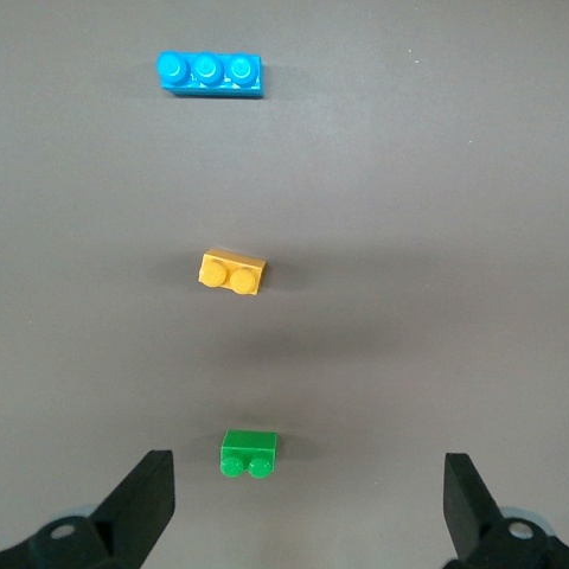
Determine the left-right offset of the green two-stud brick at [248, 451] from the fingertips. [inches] 3.9 left
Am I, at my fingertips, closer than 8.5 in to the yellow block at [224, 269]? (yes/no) No
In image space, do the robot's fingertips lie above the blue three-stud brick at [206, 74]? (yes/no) No
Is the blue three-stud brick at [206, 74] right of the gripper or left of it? left
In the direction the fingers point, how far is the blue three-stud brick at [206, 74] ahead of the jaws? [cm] 28.7
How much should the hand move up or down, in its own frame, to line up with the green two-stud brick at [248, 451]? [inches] 6.3 down
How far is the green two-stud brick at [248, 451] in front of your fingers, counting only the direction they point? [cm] 36.0
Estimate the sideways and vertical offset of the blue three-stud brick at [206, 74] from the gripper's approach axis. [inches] 4.6 left, 9.5 up
